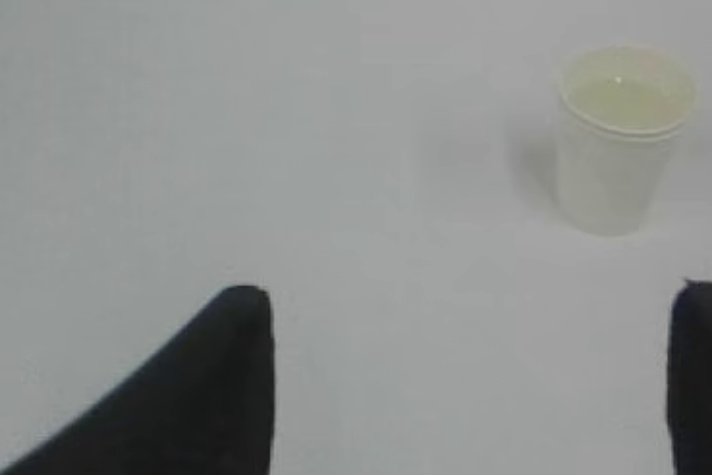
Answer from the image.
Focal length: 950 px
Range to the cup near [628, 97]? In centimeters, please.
Approximately 51 cm.
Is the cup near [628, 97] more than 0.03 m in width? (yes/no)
Yes.
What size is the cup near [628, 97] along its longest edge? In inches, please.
Approximately 4 in.
